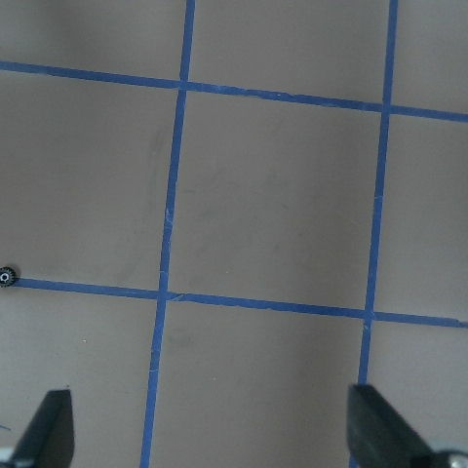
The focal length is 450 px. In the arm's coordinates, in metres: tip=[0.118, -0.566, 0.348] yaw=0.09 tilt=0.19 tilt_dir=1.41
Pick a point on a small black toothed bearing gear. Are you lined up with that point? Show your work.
Small black toothed bearing gear: pixel (6, 277)
Where the gripper would land: (171, 309)
Gap right in the image ≈ -0.180 m
Gap up in the image ≈ 0.040 m
Image right, in the arm's axes = (cos(yaw), sin(yaw)) = (cos(0.09), sin(0.09)) = (0.996, 0.090)
Image up, in the arm's axes = (-sin(yaw), cos(yaw)) = (-0.090, 0.996)
Move = gap right × image right + gap up × image up = -0.180 × (0.996, 0.090) + 0.040 × (-0.090, 0.996) = (-0.183, 0.024) m
Goal = tip + move = (0.118, -0.566) + (-0.183, 0.024) = (-0.065, -0.542) m
Distance to move = √((-0.183)² + 0.024²) = 0.185 m
Lined up (within 0.02 m)? 0.185 ≥ 0.02, so no
